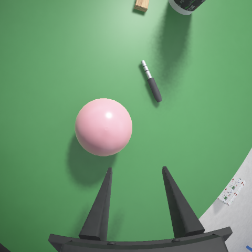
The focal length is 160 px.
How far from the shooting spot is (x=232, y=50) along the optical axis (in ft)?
0.892

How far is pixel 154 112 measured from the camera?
23.2 cm

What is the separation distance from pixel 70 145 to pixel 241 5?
0.589m

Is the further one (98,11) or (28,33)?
(98,11)

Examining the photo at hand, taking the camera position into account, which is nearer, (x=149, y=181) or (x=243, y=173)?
(x=149, y=181)

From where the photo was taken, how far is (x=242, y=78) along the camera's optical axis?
0.917 ft

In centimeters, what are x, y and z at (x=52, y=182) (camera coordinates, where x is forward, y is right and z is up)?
(20.2, -10.5, -8.1)

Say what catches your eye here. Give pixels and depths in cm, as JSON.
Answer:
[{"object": "plug", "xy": [152, 83], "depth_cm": 22.0}, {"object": "ball", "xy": [103, 127], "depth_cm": 15.0}]

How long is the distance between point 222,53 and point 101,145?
0.302 m

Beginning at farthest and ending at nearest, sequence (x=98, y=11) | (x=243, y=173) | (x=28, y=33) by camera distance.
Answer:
1. (x=243, y=173)
2. (x=98, y=11)
3. (x=28, y=33)

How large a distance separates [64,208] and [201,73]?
0.318m

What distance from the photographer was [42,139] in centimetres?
19.8

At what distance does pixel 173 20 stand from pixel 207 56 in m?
0.091

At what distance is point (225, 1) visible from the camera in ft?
0.891

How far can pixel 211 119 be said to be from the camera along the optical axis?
0.846ft

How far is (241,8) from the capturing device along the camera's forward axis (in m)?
0.289

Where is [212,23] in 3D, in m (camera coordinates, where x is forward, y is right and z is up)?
(0.258, 0.185, 0.223)

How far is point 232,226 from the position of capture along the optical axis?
1.428 meters
